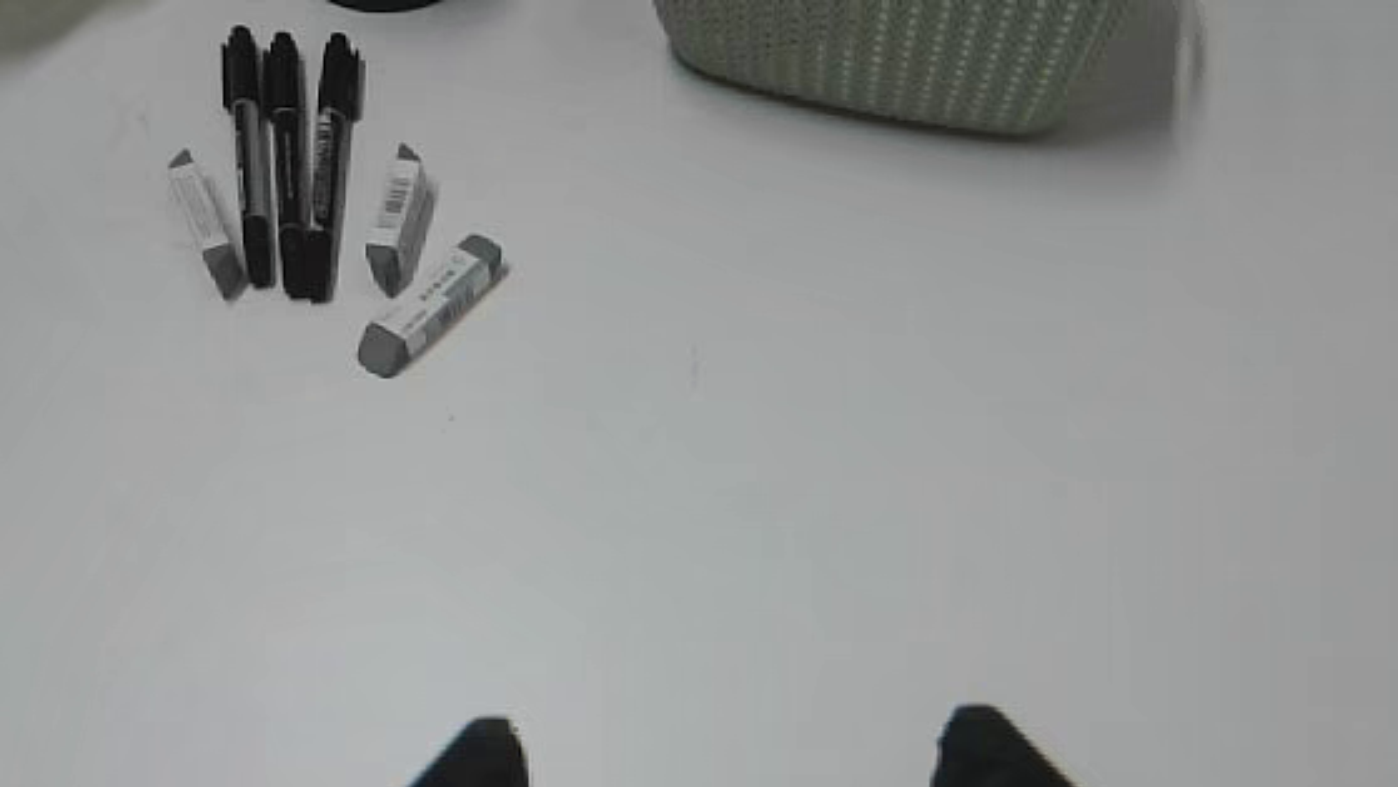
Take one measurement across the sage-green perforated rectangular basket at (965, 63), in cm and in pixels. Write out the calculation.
Actual size: about 15.4 cm
Edge pixels: (692, 67), (1093, 67)
Apparent size = 1093 - 692 = 401 px
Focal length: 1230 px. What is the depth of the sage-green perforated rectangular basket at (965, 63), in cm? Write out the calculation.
Distance = focal length * actual size / apparent size = 1230 * 15.4 / 401 = 47.2 cm
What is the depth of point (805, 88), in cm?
48.2
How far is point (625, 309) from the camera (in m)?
0.43
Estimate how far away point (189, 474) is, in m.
0.39
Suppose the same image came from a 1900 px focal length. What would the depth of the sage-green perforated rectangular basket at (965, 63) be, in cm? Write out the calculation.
Distance = focal length * actual size / apparent size = 1900 * 15.4 / 401 = 73.0 cm
